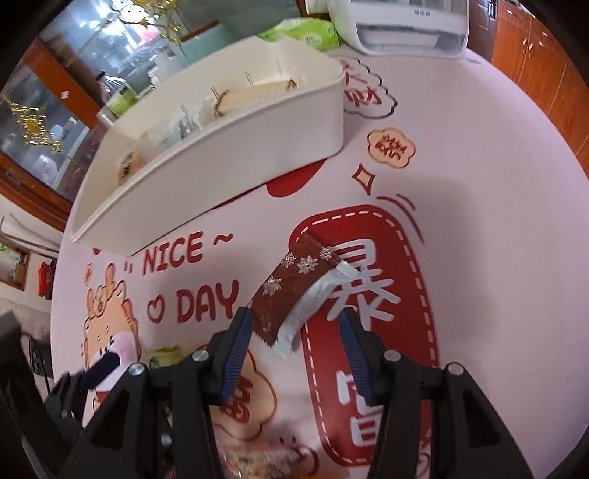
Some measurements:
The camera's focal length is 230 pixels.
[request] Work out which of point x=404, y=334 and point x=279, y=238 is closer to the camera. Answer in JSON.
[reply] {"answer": "point x=404, y=334"}
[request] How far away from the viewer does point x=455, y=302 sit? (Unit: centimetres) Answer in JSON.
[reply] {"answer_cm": 13.3}
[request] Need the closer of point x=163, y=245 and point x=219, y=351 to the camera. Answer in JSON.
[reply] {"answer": "point x=219, y=351"}
